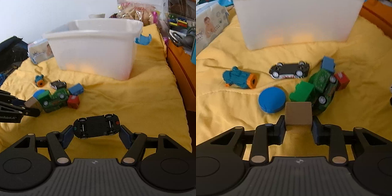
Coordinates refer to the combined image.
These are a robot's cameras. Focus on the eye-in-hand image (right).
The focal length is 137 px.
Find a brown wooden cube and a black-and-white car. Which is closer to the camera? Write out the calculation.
Brown wooden cube: pixel (298, 112), depth ≈ 13.3 cm
Black-and-white car: pixel (290, 71), depth ≈ 21.2 cm
Depths: 13.3 < 21.2
Answer: brown wooden cube
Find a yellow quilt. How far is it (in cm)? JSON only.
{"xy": [207, 104], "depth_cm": 18.1}
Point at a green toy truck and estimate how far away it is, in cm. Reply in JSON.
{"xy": [324, 86], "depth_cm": 18.8}
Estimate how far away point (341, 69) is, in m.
0.233
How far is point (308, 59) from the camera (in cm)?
25.5
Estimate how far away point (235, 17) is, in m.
0.333
